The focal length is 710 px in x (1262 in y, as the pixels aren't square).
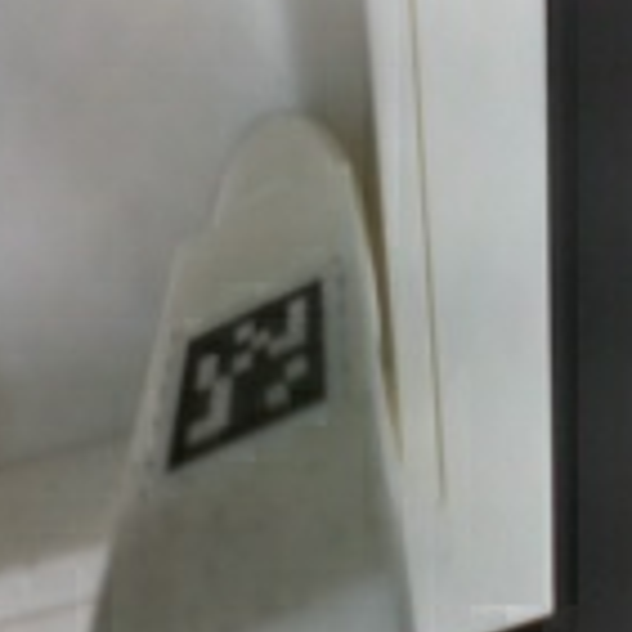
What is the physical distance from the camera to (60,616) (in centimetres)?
14.5

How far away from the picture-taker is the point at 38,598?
144 millimetres

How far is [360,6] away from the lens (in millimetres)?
143

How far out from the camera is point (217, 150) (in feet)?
0.490

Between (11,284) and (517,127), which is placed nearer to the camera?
(517,127)

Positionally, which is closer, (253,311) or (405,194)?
(253,311)

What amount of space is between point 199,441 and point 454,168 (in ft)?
0.211

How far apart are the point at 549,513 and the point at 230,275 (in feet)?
0.239

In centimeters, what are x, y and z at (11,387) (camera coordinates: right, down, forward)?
(-6.9, 0.9, 16.2)

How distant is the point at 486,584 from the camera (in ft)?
0.471

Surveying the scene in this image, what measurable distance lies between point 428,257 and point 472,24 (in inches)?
0.95

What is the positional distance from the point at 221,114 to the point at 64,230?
0.122 ft

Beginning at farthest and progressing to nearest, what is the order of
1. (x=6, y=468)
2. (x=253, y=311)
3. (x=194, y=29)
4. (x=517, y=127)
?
(x=6, y=468) > (x=194, y=29) > (x=517, y=127) > (x=253, y=311)

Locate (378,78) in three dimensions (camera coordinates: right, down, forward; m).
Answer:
(0.011, -0.022, 0.120)

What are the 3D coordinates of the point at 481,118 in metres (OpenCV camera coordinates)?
(0.028, -0.019, 0.122)

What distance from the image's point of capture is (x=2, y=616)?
0.145 meters

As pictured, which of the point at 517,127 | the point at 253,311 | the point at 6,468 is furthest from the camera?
the point at 6,468

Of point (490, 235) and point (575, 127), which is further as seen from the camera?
point (575, 127)

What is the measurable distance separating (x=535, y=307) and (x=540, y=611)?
39 millimetres

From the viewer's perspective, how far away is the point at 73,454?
0.164m

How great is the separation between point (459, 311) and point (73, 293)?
8.4cm

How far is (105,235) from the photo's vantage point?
154mm

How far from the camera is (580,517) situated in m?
0.172
